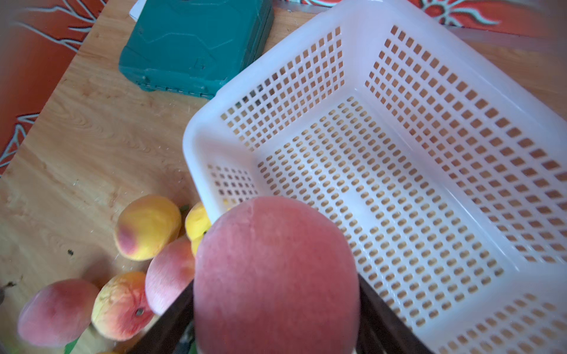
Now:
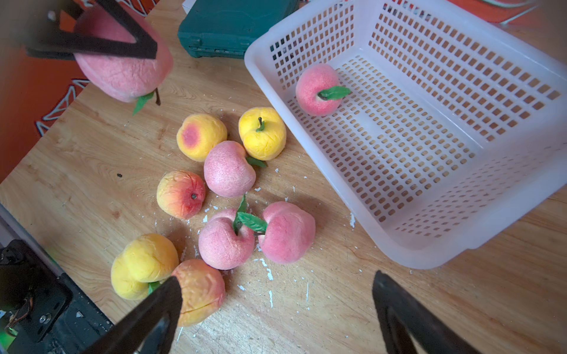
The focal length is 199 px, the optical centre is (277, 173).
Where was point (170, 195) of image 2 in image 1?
[105, 325]
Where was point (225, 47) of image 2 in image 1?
[177, 87]
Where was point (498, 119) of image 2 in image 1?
[547, 245]
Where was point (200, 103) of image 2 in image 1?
[155, 159]
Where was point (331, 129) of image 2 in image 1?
hidden
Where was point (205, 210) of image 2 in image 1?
hidden
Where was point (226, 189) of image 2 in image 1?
hidden
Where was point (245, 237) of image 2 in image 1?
out of view
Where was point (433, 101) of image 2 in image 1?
[450, 183]
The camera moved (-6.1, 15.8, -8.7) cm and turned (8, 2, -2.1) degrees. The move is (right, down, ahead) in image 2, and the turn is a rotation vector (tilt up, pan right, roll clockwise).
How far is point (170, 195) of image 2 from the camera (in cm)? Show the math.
Same point in image 1: (105, 325)
Lens distortion: small, but non-square pixels can throw off triangulation
Estimated depth ≈ 28.8 cm
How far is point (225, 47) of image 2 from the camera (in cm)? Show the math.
Same point in image 1: (177, 87)
Lens distortion: small, but non-square pixels can throw off triangulation
Estimated depth ≈ 42.6 cm
